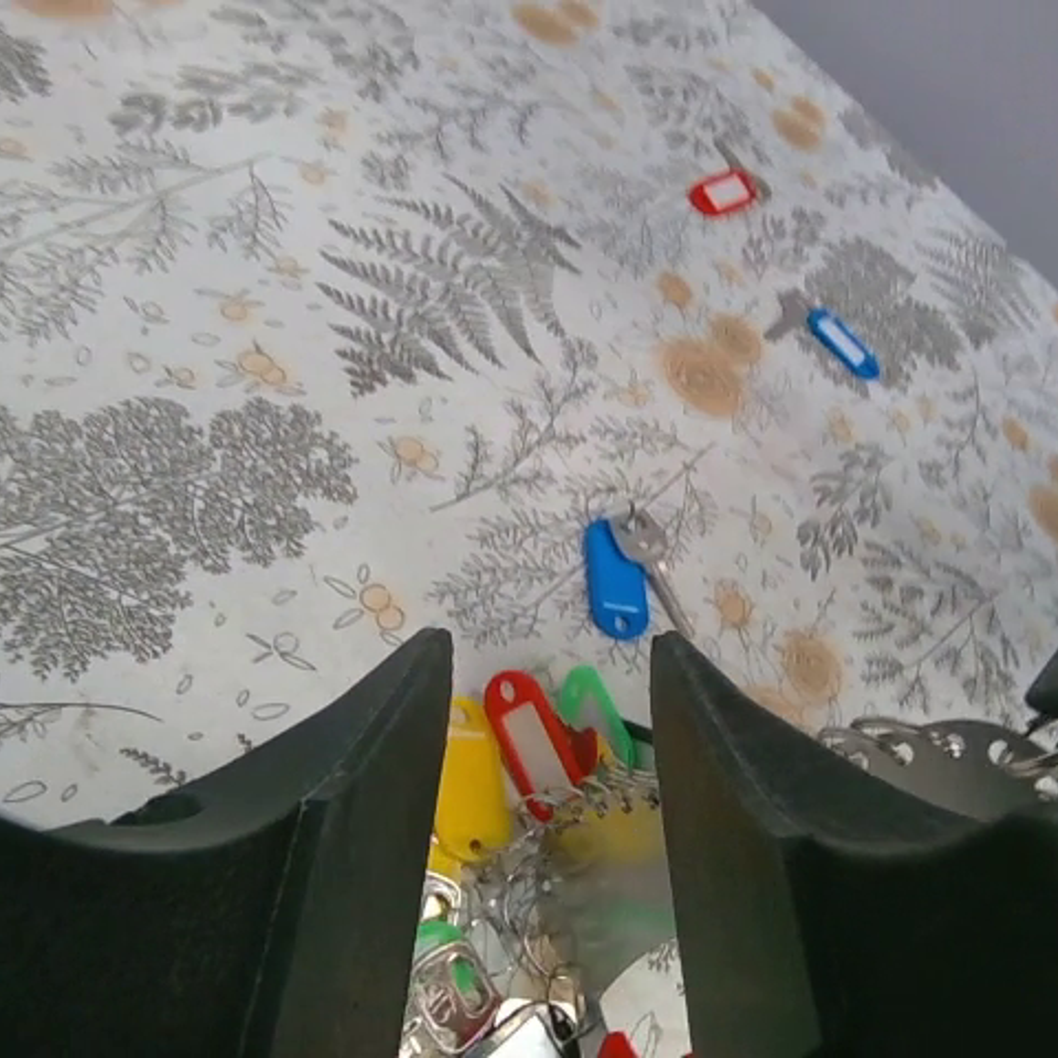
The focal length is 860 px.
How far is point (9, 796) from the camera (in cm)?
20.0
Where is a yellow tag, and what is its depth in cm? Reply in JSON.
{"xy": [470, 816], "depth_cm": 23.5}
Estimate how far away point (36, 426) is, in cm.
24.9
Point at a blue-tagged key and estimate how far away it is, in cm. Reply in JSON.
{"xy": [613, 578], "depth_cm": 30.3}
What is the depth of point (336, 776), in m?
0.085
